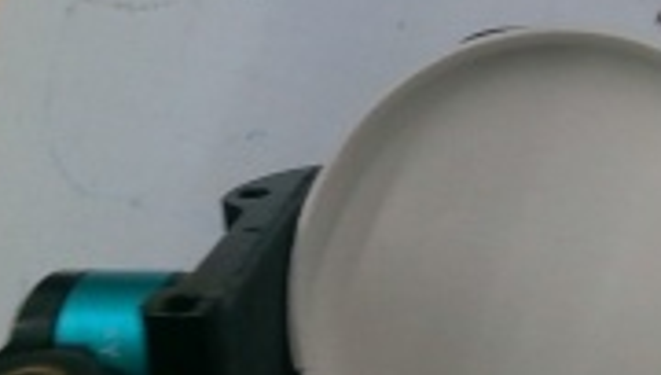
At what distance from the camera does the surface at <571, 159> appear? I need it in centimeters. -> Somewhere near 8.5 centimeters.
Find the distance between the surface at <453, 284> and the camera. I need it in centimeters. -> I'd estimate 8.7 centimeters.
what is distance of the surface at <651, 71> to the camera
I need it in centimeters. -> The surface at <651, 71> sits about 8.3 centimeters away.
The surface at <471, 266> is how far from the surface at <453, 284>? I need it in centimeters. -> I get 0.3 centimeters.
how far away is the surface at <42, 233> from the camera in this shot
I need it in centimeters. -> 31.8 centimeters.
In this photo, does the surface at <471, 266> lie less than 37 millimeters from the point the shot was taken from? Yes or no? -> No.
